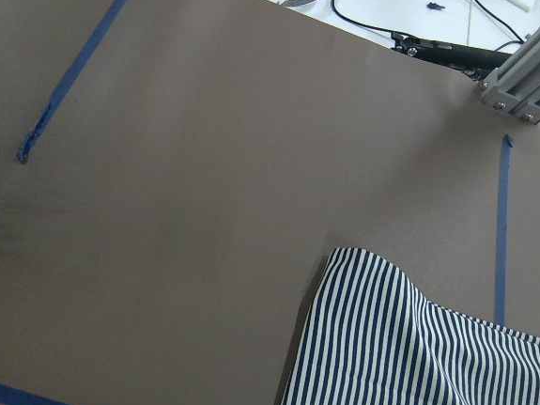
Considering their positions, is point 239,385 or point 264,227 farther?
point 264,227

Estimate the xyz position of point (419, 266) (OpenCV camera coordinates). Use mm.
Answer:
(125, 54, 364)

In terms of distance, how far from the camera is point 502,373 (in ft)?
1.100

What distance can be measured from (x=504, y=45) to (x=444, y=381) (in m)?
0.567

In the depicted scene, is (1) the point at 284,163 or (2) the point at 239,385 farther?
(1) the point at 284,163

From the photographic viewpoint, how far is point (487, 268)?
377mm

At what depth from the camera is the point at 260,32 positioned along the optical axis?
0.431 meters

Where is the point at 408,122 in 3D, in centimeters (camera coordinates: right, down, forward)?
(13.5, -7.8, 42.4)

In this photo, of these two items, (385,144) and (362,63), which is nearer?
(385,144)

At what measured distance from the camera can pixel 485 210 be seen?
40.0cm

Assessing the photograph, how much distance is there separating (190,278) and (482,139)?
0.318m

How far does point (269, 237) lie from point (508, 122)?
29.3 centimetres

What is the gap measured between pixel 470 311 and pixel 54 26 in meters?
0.428

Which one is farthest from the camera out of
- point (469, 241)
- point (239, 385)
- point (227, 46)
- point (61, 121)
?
point (227, 46)

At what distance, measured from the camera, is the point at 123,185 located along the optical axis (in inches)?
13.20

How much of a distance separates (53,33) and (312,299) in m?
0.312

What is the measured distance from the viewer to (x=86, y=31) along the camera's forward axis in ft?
1.269

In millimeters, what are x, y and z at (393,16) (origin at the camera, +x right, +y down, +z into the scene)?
(181, -274, 646)

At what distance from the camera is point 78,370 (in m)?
0.277

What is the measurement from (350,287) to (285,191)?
0.094 metres

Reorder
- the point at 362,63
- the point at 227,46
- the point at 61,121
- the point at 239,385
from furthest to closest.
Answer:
the point at 362,63 → the point at 227,46 → the point at 61,121 → the point at 239,385

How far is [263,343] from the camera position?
1.015 feet

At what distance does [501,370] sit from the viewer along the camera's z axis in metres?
0.335
